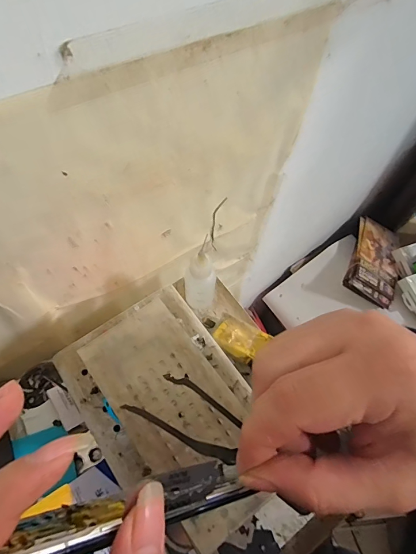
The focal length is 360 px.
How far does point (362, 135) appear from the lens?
70.8 centimetres

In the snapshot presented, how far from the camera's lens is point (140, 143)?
33.6cm

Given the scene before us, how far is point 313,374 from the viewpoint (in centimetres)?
14.6

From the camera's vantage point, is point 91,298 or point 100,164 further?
point 91,298

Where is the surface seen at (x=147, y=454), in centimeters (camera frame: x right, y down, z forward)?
(-4.3, 12.6, 26.0)

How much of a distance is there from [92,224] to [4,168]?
0.117 metres

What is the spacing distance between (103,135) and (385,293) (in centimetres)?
77.9

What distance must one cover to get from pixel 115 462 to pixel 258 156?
375 millimetres

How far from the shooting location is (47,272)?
1.283ft

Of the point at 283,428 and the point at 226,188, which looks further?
the point at 226,188

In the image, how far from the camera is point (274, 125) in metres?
0.437

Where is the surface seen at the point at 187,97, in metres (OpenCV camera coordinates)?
(-0.018, -0.164, 0.330)

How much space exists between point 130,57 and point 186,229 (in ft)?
0.821

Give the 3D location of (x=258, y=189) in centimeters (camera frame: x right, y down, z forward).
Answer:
(7.4, -12.8, 53.5)

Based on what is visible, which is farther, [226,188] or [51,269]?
[226,188]

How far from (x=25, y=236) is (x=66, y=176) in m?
0.071

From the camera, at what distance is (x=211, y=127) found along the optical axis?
1.226 feet

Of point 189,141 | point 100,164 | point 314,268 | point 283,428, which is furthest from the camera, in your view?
point 314,268

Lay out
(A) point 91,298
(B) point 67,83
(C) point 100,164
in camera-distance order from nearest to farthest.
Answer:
1. (B) point 67,83
2. (C) point 100,164
3. (A) point 91,298

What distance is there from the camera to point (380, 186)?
35.22 inches

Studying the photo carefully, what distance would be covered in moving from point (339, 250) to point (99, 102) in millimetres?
801

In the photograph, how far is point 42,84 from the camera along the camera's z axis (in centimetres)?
24.9

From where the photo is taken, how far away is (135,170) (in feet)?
1.173
